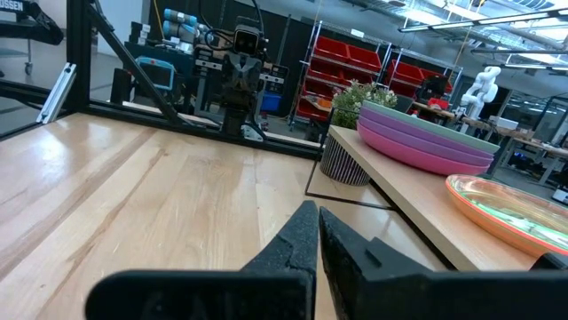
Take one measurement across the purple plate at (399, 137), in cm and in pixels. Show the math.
Actual size: about 16.9 cm
Edges: (360, 121), (486, 165)
Size in the image = sqrt((486 - 360)^2 + (165 - 121)^2) = 133 px
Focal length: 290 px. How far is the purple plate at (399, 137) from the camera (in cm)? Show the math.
Depth = focal length * actual size / size in the image = 290 * 16.9 / 133 = 36.8 cm
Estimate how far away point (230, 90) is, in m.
0.681
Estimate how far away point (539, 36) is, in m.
4.355
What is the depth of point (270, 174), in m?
0.614
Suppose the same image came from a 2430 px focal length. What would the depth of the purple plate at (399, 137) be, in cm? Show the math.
Depth = focal length * actual size / size in the image = 2430 * 16.9 / 133 = 308.8 cm
